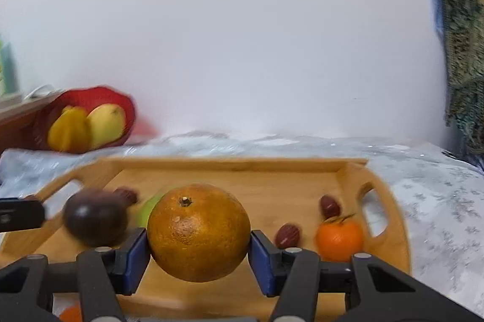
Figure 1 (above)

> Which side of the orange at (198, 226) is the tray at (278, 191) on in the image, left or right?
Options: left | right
right
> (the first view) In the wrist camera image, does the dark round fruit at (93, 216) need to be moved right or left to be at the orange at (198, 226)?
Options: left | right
right
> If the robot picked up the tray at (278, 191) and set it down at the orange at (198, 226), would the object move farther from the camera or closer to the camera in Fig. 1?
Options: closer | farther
closer
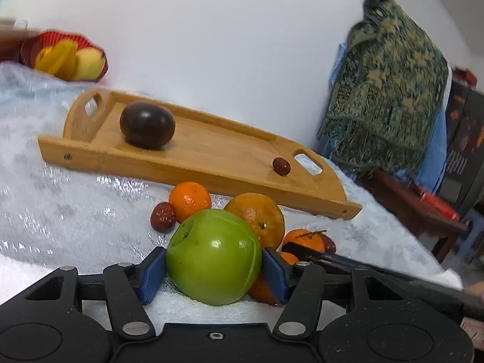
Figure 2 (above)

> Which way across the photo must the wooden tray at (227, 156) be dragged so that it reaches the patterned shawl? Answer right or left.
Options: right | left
right
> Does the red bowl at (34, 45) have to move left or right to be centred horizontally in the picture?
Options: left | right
right
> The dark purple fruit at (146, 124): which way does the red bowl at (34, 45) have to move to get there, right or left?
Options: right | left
right
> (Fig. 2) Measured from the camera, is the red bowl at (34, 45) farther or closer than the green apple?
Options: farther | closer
farther
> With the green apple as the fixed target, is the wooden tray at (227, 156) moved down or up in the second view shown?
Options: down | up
down
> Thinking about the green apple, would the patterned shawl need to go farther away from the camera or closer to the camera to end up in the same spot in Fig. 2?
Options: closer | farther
closer
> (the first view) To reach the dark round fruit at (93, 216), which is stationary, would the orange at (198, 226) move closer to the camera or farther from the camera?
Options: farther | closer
farther
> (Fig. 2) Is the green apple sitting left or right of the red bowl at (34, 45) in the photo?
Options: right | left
right
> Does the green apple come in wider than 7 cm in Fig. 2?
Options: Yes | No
No
